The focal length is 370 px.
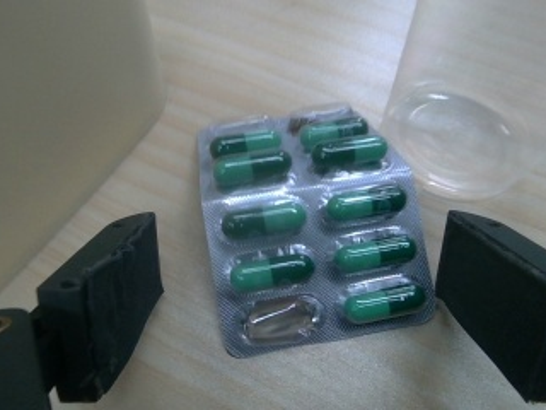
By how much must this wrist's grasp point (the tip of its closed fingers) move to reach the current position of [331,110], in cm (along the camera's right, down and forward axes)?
(1.5, -4.0, 2.1)

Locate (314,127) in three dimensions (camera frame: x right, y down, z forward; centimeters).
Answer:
(1.2, -2.3, 10.8)

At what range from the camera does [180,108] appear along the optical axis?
0.135 m

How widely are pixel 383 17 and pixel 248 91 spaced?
74 millimetres

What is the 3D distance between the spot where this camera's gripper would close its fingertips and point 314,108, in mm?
49

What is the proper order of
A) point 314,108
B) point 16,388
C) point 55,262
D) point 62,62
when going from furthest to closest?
point 314,108
point 55,262
point 62,62
point 16,388

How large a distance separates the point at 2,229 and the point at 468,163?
0.141 metres

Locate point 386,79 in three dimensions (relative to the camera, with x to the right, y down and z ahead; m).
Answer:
(0.044, -0.049, 0.145)

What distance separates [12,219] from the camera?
9.3 centimetres

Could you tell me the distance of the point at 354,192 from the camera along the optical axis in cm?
9.8

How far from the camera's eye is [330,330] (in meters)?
0.097

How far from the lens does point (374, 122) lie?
0.442 ft

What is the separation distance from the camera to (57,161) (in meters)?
0.097

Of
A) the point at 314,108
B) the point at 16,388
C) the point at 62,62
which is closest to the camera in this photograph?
the point at 16,388

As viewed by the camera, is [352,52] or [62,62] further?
[352,52]

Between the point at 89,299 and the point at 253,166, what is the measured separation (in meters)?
0.053

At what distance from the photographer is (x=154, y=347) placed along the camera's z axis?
0.315ft

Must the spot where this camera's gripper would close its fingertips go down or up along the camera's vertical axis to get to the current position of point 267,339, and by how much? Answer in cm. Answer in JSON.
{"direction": "down", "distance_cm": 2.8}

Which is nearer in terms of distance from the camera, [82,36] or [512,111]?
[82,36]

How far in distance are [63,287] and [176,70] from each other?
10.8 cm

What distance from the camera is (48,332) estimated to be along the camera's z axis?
59 mm

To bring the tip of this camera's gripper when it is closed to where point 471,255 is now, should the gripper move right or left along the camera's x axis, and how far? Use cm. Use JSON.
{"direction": "right", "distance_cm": 3.5}

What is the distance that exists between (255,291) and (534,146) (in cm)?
11.2

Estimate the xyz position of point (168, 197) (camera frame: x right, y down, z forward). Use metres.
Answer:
(-0.033, -0.002, 0.117)

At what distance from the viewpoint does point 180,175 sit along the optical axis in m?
0.121

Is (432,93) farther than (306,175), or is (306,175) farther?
(432,93)

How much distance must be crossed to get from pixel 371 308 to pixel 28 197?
0.093m
